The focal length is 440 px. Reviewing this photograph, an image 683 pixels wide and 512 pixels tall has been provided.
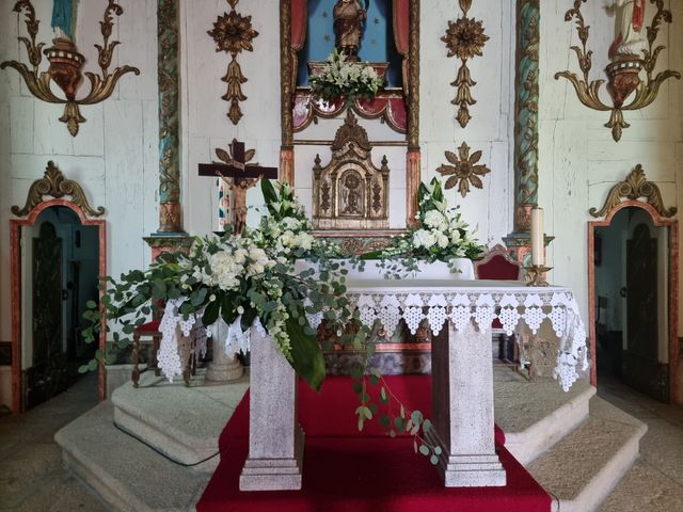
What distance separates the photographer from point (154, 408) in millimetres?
3555

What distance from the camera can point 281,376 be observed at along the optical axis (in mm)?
2223

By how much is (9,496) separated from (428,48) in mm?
6191

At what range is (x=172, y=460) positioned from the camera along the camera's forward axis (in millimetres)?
3088

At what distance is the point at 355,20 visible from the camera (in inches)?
220

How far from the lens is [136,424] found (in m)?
3.54

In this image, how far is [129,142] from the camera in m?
5.38

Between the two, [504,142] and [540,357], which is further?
[504,142]

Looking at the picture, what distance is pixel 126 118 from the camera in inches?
212

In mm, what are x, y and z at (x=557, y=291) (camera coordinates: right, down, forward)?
(1091, 180, 2205)

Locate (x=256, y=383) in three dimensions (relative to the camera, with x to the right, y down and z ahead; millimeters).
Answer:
(-432, 649, 2223)

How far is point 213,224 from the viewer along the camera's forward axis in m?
5.62

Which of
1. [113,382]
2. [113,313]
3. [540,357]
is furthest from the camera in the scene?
[113,382]

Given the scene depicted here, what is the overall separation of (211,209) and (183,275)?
3865mm

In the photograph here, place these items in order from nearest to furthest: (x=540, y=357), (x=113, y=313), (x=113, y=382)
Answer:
(x=113, y=313) → (x=540, y=357) → (x=113, y=382)

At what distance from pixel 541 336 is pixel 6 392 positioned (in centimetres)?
591

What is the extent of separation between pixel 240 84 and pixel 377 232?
2589 millimetres

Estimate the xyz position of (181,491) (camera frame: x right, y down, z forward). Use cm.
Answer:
(-99, 145, 270)

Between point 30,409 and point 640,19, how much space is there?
8450 millimetres

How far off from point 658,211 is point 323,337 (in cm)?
447

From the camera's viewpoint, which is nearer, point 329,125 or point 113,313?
point 113,313

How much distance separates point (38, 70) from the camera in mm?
5230
